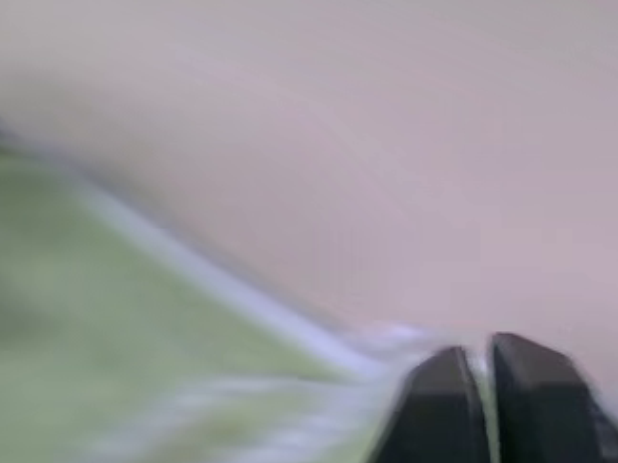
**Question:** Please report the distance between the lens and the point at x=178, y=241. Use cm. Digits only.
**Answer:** 27

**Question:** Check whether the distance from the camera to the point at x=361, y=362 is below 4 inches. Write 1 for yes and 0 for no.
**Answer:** 0

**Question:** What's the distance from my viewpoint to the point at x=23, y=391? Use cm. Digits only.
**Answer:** 22

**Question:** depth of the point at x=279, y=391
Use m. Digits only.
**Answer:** 0.21

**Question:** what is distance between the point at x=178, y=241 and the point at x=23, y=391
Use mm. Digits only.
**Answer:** 74

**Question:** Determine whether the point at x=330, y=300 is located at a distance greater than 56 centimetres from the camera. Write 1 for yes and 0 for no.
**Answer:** 0

